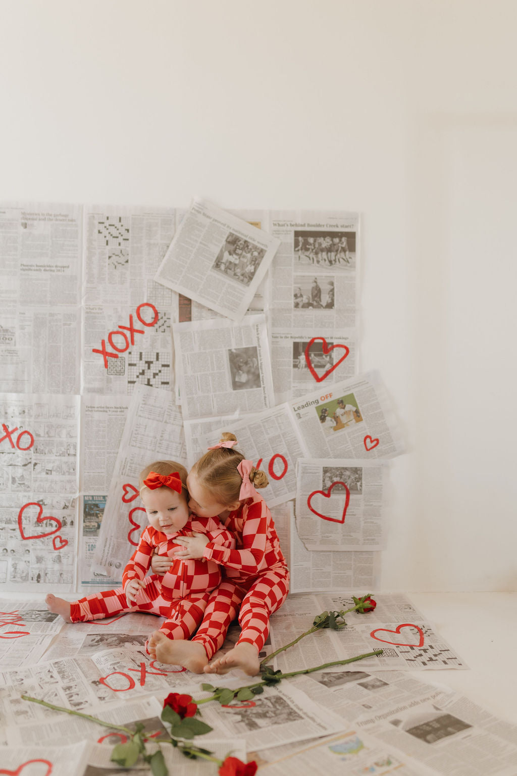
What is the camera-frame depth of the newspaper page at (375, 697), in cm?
116.3
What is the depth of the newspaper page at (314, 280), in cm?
168.5
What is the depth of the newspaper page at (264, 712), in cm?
104.9
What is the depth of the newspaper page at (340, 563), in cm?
168.8
